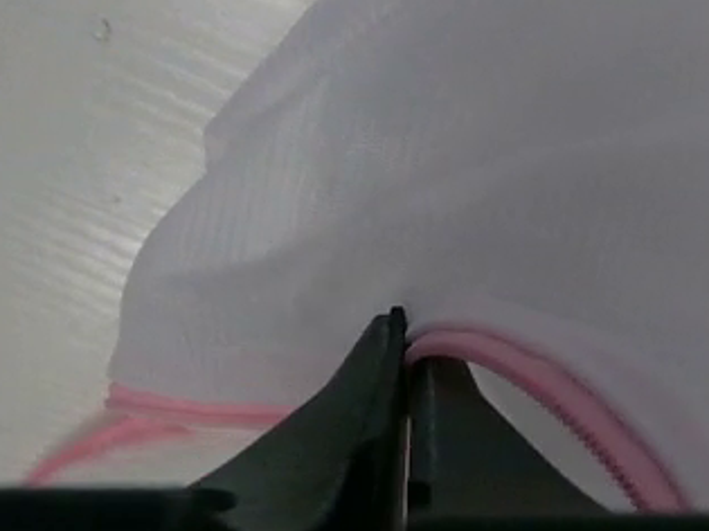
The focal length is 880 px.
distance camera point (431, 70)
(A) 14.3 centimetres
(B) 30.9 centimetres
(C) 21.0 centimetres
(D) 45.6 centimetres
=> C
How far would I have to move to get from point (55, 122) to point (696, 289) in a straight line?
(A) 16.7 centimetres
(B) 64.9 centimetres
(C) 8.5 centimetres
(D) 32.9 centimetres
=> A
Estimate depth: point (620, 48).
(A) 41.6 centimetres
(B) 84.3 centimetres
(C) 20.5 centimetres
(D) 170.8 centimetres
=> C
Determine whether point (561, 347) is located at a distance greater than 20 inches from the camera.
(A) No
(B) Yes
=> A
